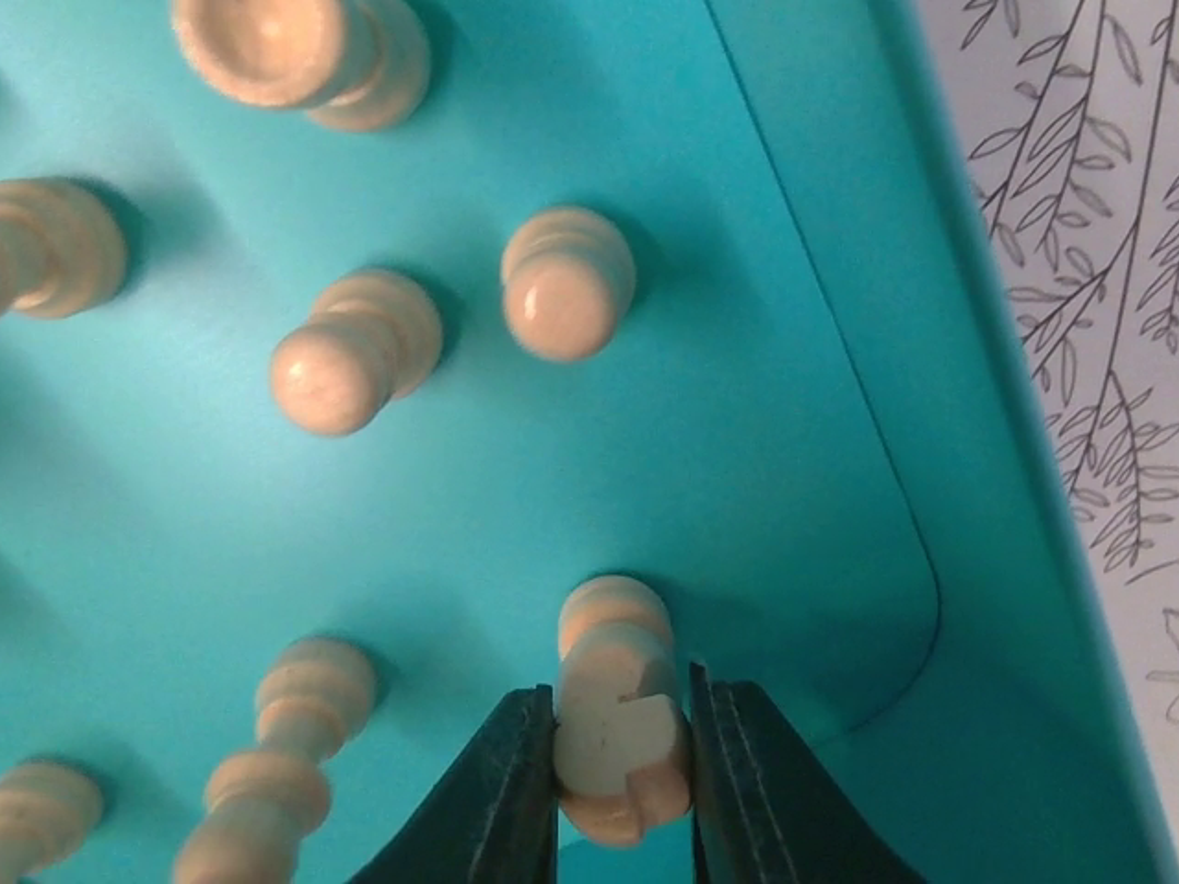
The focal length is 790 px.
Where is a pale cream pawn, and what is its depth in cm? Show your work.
Location: (268, 790)
Edges: (241, 753), (330, 797)
Size in the image = √((330 − 241)² + (797 − 753)²) = 99 px
True size ≈ 1.2 cm
Depth = focal length × true size / size in the image = 790 × 1.2 / 99 = 9.6 cm
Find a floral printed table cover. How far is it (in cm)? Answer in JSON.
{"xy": [1178, 127], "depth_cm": 10.0}
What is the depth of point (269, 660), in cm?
11.9
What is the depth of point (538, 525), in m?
0.113
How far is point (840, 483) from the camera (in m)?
0.113
